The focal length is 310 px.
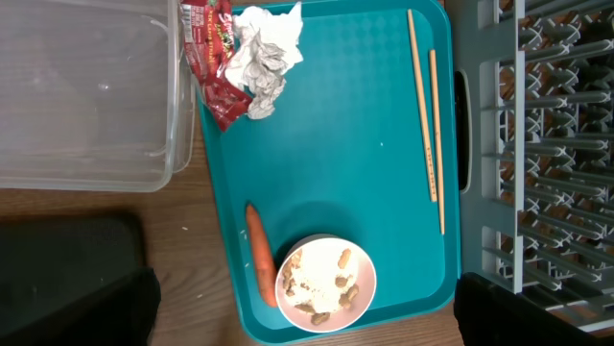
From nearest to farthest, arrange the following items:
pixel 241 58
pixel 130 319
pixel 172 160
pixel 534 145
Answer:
1. pixel 130 319
2. pixel 172 160
3. pixel 241 58
4. pixel 534 145

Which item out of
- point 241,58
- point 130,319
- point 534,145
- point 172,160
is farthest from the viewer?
point 534,145

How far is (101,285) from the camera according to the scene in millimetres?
364

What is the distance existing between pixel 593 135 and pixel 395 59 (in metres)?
0.290

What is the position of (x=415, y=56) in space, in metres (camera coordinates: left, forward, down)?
(-0.131, 0.376, -0.142)

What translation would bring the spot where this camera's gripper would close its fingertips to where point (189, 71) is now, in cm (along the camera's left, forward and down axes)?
(11.6, 21.1, -13.4)

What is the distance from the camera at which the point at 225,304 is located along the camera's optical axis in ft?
1.312

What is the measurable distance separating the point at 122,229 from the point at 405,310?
1.237 ft

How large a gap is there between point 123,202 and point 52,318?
0.342 meters

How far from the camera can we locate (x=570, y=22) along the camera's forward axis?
0.389 m

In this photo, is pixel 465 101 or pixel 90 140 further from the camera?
pixel 465 101

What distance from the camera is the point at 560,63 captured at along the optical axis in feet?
1.314

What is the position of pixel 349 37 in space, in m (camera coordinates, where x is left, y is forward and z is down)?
(-0.049, 0.365, -0.160)

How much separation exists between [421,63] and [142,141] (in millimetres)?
343

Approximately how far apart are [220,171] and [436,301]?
0.342 m

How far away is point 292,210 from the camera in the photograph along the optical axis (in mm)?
389

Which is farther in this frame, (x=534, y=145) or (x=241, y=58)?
(x=534, y=145)

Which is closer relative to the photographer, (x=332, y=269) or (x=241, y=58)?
(x=241, y=58)

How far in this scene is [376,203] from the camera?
40.3 centimetres

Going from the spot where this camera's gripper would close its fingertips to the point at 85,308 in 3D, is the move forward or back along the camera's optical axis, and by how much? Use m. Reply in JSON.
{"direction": "back", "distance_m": 0.029}

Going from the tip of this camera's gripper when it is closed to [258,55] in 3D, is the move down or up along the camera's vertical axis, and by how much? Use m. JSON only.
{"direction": "up", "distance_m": 0.154}

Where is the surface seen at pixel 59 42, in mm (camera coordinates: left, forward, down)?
(262, 325, -138)

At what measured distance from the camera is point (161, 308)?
1.276ft

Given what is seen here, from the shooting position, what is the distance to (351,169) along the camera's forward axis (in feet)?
1.283

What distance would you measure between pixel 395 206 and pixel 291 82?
205 millimetres

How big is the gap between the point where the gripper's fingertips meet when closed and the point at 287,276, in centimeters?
30.1

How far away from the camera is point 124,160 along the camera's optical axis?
1.156 feet
